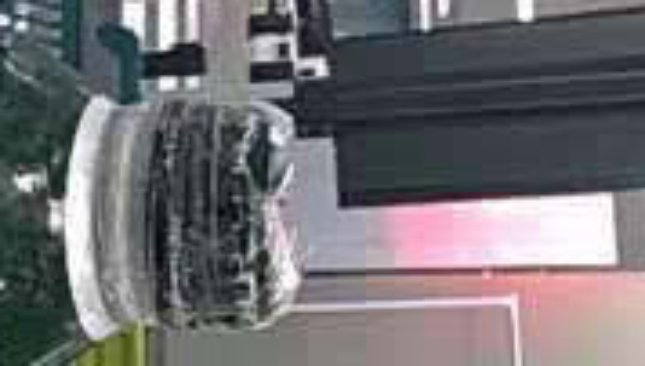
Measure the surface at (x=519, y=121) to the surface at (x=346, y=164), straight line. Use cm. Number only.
31.3
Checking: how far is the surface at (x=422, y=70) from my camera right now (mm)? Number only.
1503
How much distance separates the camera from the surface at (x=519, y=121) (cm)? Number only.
150.4
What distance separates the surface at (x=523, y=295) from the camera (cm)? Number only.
215.0
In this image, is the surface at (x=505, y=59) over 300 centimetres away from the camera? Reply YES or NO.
NO.
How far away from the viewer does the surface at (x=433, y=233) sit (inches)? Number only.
87.5
